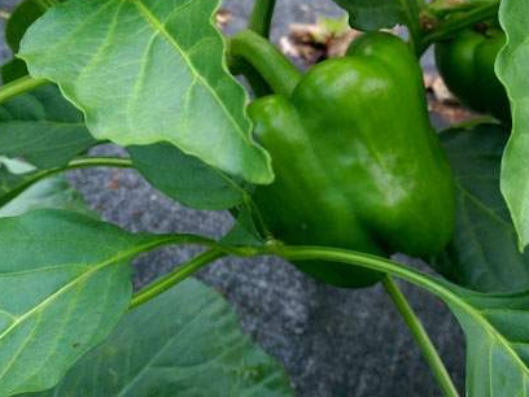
Relative to the camera, the pepper stem seen at x=265, y=61 sits at a depth of 0.518 m.
The real width of the large green pepper seen at x=354, y=157 is roughly 0.071 m.
From where the picture was taken, the large green pepper seen at x=354, y=157 is about 0.515 m away.
